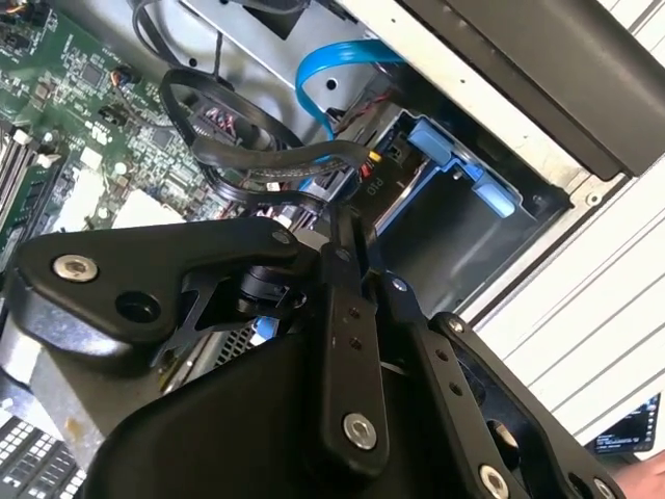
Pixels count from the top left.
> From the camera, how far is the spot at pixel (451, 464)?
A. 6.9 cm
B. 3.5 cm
A
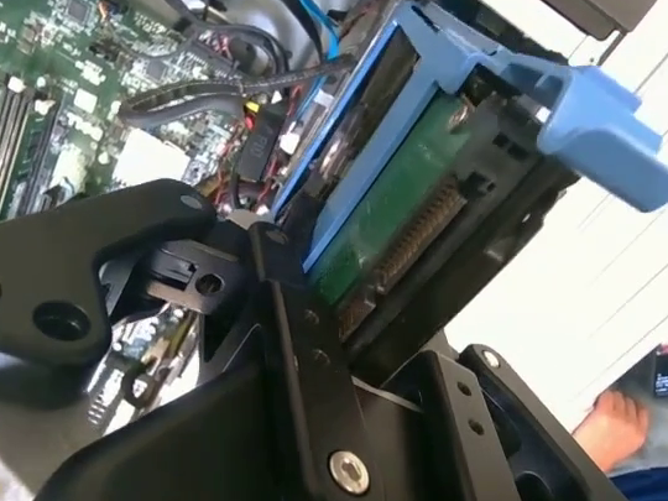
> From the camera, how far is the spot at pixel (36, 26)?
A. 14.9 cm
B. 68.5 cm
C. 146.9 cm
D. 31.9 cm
D
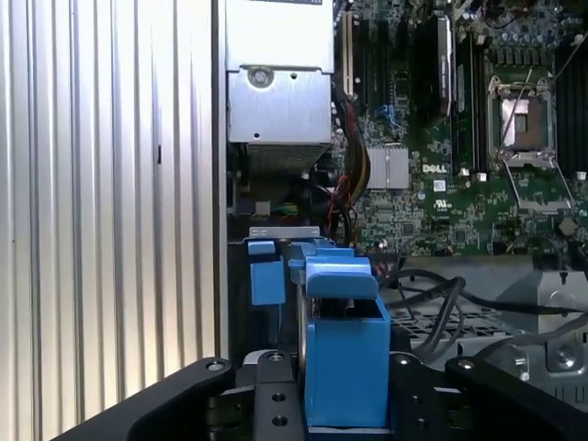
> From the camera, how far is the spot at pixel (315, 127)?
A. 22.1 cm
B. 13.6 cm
A
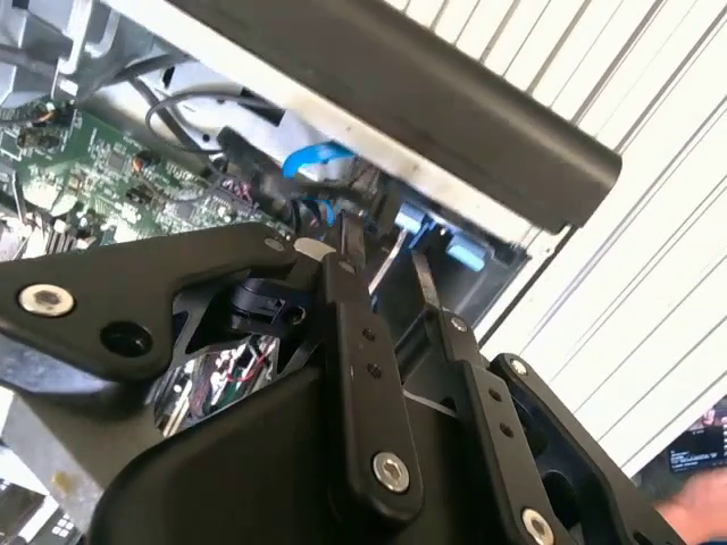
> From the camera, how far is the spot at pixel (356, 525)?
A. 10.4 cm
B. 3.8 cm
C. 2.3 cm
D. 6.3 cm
D
